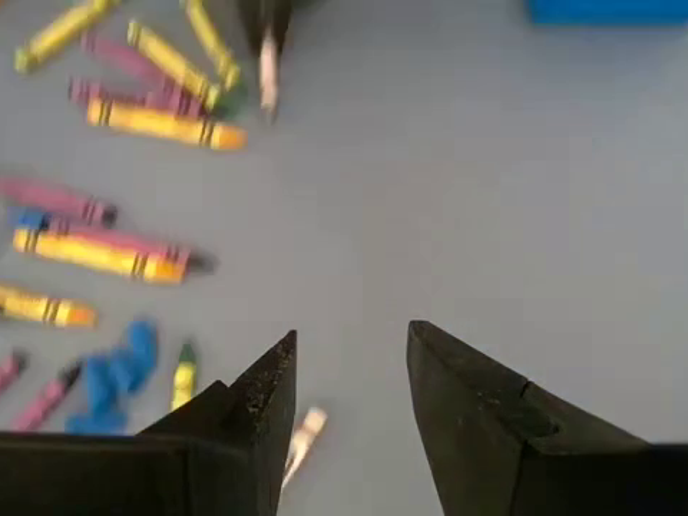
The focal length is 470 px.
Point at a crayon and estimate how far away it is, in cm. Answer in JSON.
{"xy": [139, 121], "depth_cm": 25.3}
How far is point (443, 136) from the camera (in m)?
0.245
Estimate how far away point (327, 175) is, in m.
0.243
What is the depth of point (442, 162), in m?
0.241
